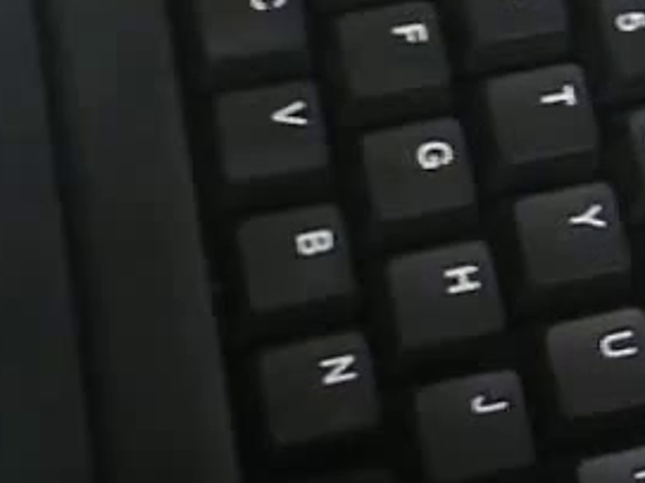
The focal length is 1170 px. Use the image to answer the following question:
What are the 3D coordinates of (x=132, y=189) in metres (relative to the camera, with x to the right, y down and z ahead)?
(-0.026, -0.007, 0.170)

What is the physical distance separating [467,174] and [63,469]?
6.8 cm

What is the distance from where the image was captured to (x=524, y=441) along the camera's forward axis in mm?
152

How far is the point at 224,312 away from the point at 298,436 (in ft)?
0.067

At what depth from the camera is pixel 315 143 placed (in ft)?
0.556

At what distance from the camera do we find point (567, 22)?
17.2 centimetres

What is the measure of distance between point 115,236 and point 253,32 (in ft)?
0.117

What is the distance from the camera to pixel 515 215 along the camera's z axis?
0.163 metres

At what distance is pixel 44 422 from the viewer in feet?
0.534

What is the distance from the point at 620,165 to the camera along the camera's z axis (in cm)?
16.6

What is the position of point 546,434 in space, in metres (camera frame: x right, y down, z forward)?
(0.030, 0.026, 0.154)

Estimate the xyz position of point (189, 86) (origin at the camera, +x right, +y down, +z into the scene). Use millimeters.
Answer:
(-19, -22, 176)

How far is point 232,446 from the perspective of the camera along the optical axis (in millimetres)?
157

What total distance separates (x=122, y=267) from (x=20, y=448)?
27 mm

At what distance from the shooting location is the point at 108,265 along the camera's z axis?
0.167 m

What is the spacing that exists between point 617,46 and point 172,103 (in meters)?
0.065

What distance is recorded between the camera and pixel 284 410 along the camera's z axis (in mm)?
157

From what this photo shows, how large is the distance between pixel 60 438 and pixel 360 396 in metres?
0.040
